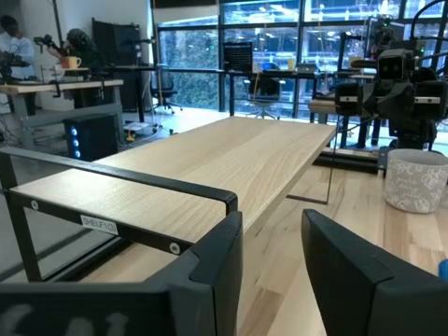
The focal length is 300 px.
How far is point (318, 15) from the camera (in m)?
3.861
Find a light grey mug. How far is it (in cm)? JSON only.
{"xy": [421, 169], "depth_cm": 49.1}
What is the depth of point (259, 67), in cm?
359.2
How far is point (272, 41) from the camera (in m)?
4.206
